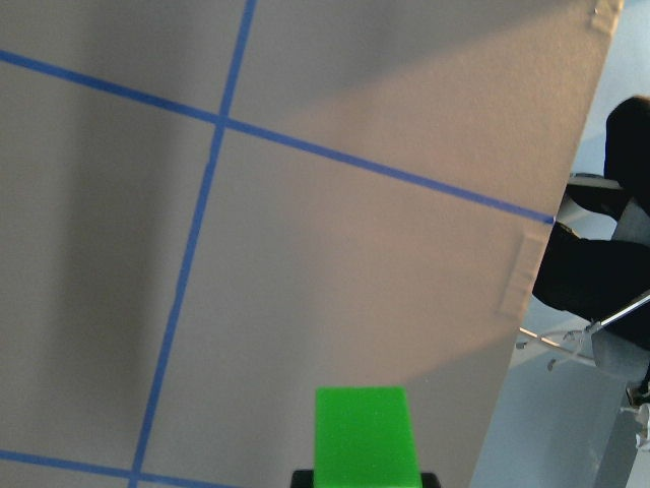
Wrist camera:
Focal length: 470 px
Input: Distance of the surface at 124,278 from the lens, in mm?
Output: Roughly 499 millimetres.
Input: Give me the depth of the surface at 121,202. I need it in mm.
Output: Roughly 488 millimetres.
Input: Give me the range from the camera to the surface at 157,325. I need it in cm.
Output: Roughly 51.2 centimetres.
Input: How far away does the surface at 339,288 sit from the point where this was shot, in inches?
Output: Roughly 21.4 inches.
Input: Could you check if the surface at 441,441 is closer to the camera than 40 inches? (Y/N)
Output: Y.
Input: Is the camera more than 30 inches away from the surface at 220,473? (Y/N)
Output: N.
